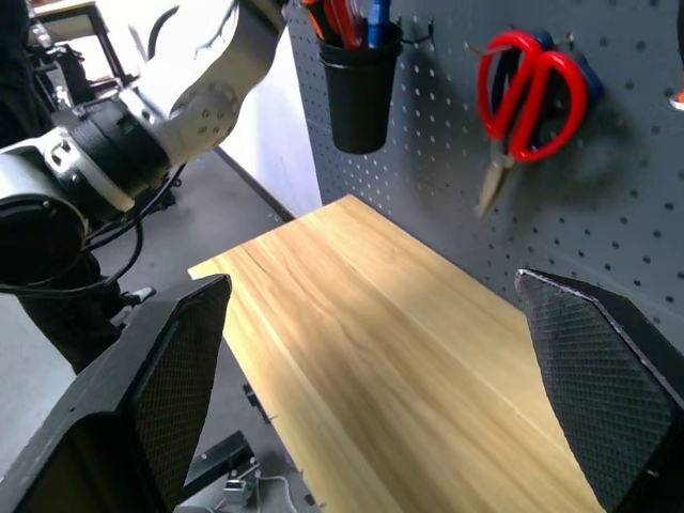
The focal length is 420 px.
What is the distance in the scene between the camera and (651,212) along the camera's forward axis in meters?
0.31

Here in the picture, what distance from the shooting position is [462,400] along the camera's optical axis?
407 mm

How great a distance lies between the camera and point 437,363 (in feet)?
1.45

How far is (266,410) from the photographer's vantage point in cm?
43.6

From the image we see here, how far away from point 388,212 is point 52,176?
19.74 inches

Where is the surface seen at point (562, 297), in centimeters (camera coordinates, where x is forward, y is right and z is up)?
(8.3, 4.6, -0.9)

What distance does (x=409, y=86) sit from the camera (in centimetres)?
47.1

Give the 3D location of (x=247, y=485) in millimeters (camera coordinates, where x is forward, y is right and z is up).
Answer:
(1001, -207, -553)

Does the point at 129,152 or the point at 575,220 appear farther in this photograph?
the point at 575,220

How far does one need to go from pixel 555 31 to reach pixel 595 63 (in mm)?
40

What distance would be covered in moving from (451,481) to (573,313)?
33.1cm

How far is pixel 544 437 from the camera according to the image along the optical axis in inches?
14.37

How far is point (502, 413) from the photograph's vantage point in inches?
15.32

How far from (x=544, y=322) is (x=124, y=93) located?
0.28 metres

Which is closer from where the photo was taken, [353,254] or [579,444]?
[579,444]

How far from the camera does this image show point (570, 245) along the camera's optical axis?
0.40m

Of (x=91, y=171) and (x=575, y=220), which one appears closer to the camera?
(x=91, y=171)

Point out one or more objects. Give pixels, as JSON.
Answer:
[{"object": "black cup", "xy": [360, 80]}]
